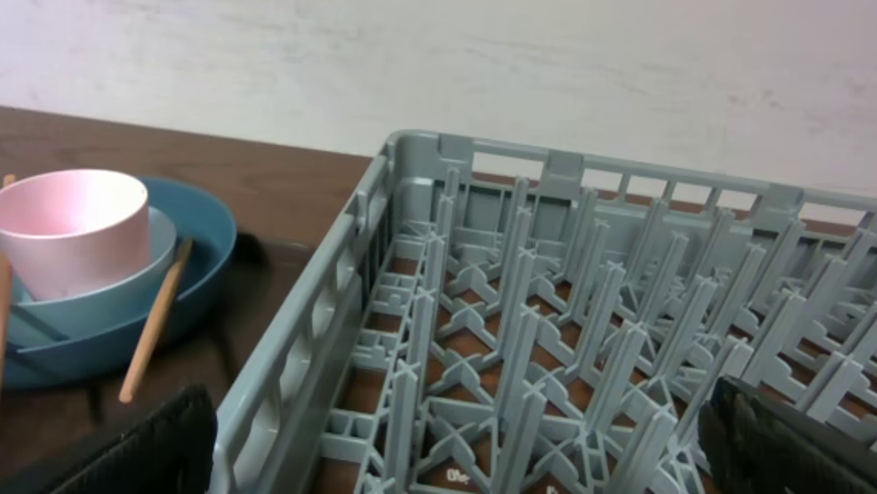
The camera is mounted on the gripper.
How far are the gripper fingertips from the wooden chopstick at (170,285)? approximately 25.1cm
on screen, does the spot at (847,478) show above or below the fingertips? below
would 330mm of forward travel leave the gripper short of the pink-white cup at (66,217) no
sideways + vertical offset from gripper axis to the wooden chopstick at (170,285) 16.3cm to the left, 7.2cm down
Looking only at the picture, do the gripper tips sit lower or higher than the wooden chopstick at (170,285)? lower
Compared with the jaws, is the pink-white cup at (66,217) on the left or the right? left
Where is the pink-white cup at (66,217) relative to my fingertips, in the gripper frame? 23.3cm to the left, 4.1cm down, 20.4cm forward
